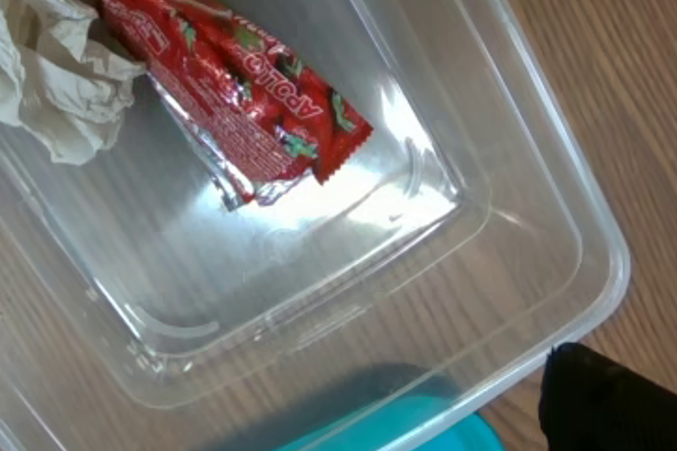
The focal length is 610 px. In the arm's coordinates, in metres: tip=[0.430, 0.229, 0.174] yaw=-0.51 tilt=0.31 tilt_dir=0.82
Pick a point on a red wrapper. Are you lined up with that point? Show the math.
Red wrapper: pixel (275, 130)
Spot straight below the gripper: (224, 176)
Error right in the image ≈ 0.019 m
Error up in the image ≈ 0.021 m
Image right, in the arm's axes = (cos(yaw), sin(yaw)) = (cos(-0.51), sin(-0.51)) = (0.873, -0.488)
Image up, in the arm's axes = (-sin(yaw), cos(yaw)) = (0.488, 0.873)
Move = error right · image right + error up · image up = 0.019 · (0.873, -0.488) + 0.021 · (0.488, 0.873) = (0.027, 0.009) m
New position = tip + move = (0.430, 0.229) + (0.027, 0.009) = (0.457, 0.238) m
Distance to move = √(0.027² + 0.009²) = 0.028 m
Lined up (within 0.02 m)? 0.028 ≥ 0.02, so no
